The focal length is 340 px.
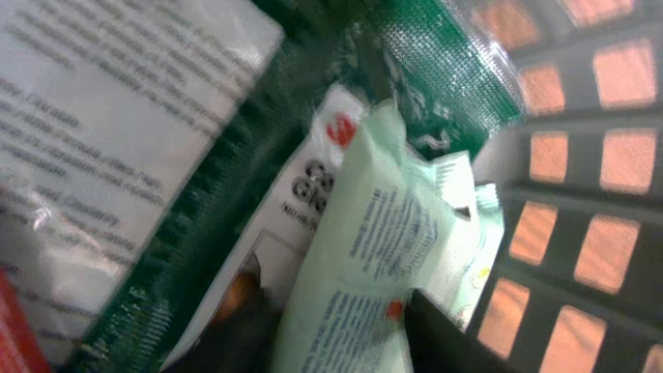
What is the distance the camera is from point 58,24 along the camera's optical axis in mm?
66

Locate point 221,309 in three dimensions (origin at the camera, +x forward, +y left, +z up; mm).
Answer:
(85, 29, -31)

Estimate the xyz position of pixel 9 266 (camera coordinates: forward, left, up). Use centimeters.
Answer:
(6.9, 6.7, -1.6)

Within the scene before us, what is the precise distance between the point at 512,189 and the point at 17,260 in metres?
0.15

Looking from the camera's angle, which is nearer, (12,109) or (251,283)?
(12,109)

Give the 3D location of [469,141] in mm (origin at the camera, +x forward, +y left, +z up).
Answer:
(121, -49, 17)

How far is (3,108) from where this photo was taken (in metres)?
0.07

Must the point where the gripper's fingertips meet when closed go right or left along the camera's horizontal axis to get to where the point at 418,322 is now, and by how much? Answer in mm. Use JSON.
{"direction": "right", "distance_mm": 20}

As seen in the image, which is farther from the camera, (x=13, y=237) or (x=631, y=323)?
(x=631, y=323)

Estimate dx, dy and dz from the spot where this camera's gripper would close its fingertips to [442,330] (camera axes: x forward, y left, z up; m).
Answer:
(-0.027, -0.023, 0.005)

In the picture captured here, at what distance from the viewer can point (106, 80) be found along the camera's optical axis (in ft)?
0.23

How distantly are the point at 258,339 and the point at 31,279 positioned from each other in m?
0.05

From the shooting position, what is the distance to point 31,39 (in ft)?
0.21

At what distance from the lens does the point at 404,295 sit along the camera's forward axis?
0.09m

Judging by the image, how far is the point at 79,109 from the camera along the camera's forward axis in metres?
0.07

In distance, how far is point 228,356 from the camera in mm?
61

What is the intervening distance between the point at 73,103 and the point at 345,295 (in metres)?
0.07

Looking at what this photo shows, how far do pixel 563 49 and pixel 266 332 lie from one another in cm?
11.9

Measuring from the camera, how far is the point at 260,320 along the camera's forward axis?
0.08 meters

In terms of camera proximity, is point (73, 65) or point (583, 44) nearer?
point (73, 65)

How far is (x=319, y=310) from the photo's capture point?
78 mm

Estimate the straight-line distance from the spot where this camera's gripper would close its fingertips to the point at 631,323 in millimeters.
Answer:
87

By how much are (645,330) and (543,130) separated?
6.8 cm
